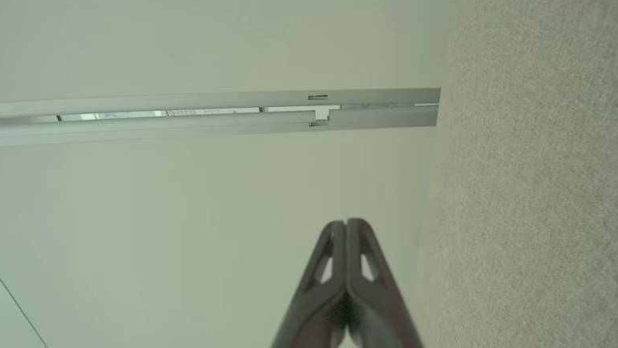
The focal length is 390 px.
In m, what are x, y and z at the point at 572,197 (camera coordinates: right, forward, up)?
(0.124, 0.176, -0.011)

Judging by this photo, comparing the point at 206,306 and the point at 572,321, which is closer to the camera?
the point at 572,321

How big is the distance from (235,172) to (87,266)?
367 millimetres

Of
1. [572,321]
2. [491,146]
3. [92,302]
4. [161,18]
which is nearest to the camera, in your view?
[572,321]

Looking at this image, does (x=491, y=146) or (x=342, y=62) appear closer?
(x=491, y=146)

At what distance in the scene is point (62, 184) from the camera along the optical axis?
27.64 inches

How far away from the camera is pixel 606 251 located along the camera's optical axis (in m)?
0.156

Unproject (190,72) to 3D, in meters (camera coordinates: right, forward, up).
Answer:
(-0.182, 0.626, 0.156)

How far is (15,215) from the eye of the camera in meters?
0.729

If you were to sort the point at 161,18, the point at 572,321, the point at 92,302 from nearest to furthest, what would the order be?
the point at 572,321 → the point at 161,18 → the point at 92,302

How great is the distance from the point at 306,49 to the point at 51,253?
620mm

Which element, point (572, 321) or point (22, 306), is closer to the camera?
point (572, 321)

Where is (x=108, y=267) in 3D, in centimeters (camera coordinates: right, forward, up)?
(-39.6, 78.2, -18.6)

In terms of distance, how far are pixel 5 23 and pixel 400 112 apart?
61.0 cm

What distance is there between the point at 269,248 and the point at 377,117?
32.9 cm

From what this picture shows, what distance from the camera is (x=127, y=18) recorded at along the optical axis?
1.934ft

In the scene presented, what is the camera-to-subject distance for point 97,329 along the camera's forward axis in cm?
86.0

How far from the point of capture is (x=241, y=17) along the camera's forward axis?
1.948 ft

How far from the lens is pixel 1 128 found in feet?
2.162

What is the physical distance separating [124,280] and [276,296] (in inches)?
12.11

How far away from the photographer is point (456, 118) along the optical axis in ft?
1.042

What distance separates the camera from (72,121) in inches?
25.78

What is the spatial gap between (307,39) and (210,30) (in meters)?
0.144
